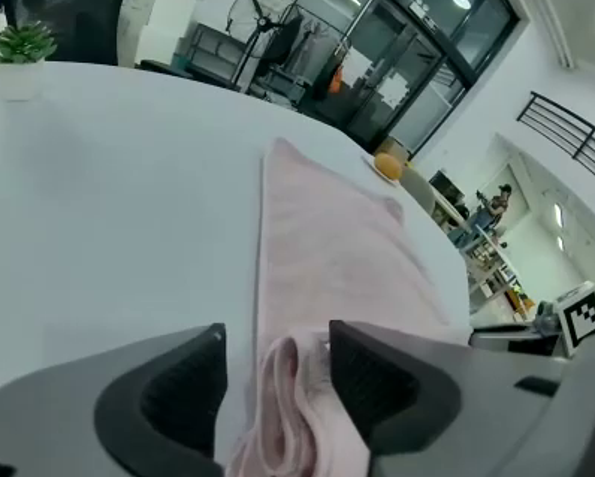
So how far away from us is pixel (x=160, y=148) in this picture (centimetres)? Depth: 20.3 cm.
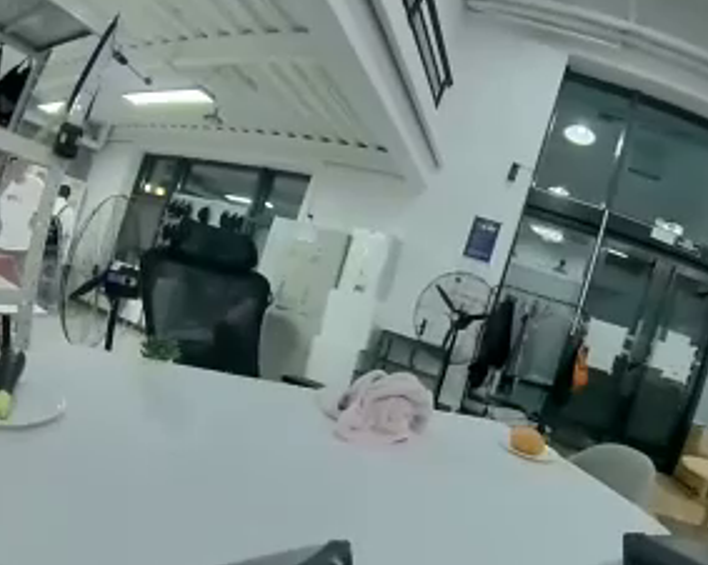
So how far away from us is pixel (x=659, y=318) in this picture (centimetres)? Depth: 316.8 cm.
